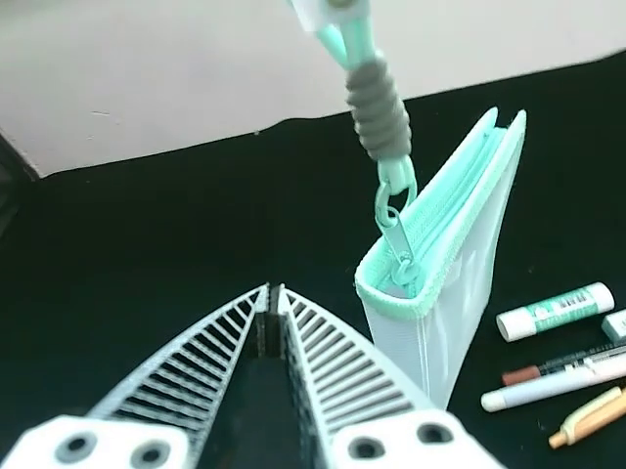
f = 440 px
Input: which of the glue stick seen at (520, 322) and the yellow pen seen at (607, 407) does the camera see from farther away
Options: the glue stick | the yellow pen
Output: the glue stick
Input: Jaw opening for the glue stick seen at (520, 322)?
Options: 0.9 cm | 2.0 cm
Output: 2.0 cm
